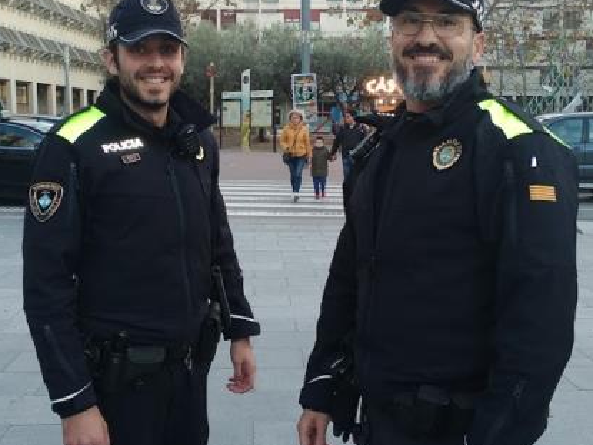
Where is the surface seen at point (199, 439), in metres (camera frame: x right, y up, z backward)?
(-0.30, -0.68, -2.37)

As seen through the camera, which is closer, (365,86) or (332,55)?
(365,86)

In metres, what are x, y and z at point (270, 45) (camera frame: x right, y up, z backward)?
(-1.43, 9.79, -41.87)

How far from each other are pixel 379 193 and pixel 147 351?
2.56ft

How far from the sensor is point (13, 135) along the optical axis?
41.5 ft

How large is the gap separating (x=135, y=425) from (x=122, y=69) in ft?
3.37

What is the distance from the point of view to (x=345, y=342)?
2224 millimetres

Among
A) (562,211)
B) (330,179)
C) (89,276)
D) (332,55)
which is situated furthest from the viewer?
(332,55)

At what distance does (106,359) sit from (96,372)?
5 cm

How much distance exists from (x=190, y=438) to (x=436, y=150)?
3.85 ft

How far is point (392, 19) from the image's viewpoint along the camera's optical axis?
2.02 meters

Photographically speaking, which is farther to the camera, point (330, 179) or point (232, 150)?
point (232, 150)

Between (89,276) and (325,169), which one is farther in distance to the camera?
(325,169)

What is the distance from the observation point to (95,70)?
215ft

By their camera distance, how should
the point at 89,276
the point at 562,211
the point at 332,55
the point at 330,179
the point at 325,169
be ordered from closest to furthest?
the point at 562,211 < the point at 89,276 < the point at 325,169 < the point at 330,179 < the point at 332,55

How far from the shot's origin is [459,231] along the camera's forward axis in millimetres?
1755

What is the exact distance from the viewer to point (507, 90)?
5826cm

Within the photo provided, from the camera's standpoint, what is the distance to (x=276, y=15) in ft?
226

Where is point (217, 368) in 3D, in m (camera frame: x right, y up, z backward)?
(-0.49, -0.91, -4.77)

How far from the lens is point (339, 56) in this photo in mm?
42285

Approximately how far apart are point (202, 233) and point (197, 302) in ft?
0.68

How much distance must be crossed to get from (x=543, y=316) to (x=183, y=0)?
2699 cm

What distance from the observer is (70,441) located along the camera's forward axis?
6.76ft
